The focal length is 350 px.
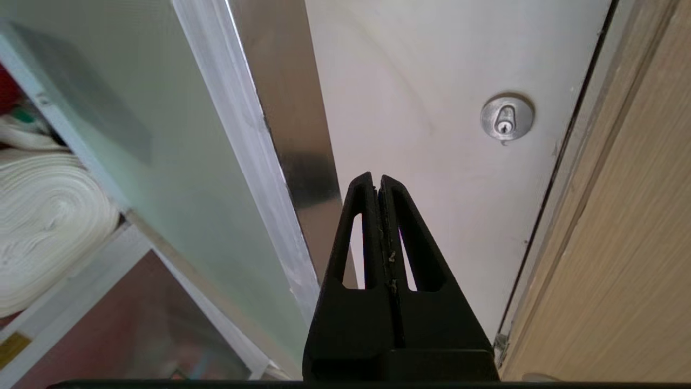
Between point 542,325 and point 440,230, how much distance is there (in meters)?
0.187

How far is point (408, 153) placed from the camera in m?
0.401

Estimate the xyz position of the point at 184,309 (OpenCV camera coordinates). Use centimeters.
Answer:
(-38.9, 27.5, 84.1)

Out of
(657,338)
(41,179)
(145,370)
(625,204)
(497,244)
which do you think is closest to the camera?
(625,204)

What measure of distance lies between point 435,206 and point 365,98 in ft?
0.519

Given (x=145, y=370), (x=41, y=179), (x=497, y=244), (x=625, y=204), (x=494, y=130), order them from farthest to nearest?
(x=145, y=370) → (x=41, y=179) → (x=497, y=244) → (x=494, y=130) → (x=625, y=204)

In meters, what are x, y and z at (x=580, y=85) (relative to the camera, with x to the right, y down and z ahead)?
(0.185, -0.086, 0.276)

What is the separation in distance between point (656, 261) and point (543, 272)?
0.065m

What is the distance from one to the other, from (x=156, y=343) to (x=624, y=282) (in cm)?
87.0

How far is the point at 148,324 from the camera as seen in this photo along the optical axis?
755 millimetres

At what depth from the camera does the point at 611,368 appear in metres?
0.279

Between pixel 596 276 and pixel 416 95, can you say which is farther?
pixel 416 95

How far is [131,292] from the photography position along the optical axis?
706 millimetres

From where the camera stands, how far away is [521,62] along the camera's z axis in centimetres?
28.6

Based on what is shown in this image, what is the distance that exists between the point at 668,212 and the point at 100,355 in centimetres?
85.7

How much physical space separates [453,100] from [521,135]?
7.0 centimetres

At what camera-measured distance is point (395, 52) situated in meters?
0.332

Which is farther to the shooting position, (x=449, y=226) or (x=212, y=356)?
(x=212, y=356)

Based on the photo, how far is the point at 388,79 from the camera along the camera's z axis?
354mm

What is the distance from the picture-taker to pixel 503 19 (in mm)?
272

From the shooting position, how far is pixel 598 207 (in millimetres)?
192

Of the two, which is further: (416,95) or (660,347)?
(416,95)

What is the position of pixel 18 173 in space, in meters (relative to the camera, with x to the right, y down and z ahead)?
(-0.504, -0.033, 0.538)
